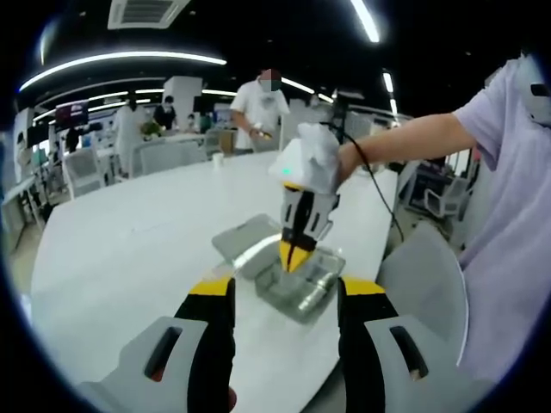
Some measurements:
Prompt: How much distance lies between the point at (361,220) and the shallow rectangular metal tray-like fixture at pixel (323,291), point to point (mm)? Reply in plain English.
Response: distance from the point at (361,220) to the shallow rectangular metal tray-like fixture at pixel (323,291) is roughly 409 mm

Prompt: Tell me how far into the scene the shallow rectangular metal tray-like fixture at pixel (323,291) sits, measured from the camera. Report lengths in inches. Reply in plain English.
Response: In camera coordinates, the shallow rectangular metal tray-like fixture at pixel (323,291) has a depth of 11.2 in.

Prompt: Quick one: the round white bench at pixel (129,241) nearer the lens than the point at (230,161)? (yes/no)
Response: Yes

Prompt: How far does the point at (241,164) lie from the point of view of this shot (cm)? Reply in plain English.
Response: The distance between the lens and the point at (241,164) is 120.8 cm.

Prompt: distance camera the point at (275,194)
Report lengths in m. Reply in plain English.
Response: The point at (275,194) sits 0.777 m from the camera.

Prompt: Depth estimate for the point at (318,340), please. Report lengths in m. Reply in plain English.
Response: The point at (318,340) is at a depth of 0.231 m.

